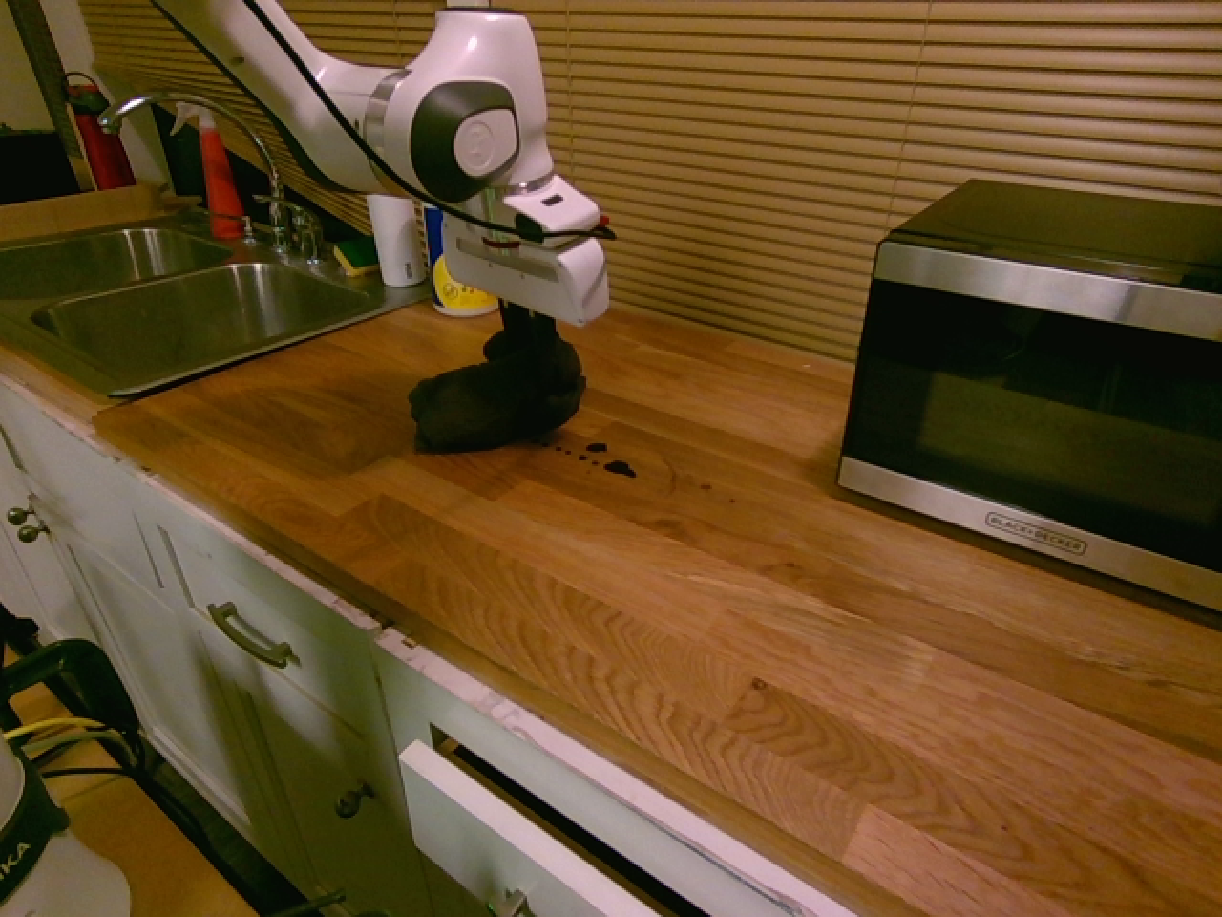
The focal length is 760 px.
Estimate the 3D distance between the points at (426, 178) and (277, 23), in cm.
14.4
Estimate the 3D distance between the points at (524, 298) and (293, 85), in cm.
25.4
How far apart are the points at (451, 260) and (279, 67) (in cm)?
25.2
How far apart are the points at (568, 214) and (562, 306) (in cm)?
8.3
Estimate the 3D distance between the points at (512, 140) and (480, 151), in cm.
3.8
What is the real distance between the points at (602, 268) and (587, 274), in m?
0.019
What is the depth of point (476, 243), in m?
0.731
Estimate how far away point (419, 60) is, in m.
0.555
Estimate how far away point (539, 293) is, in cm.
70.0
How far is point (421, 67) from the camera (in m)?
0.545
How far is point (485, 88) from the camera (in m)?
0.556
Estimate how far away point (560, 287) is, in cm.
67.6
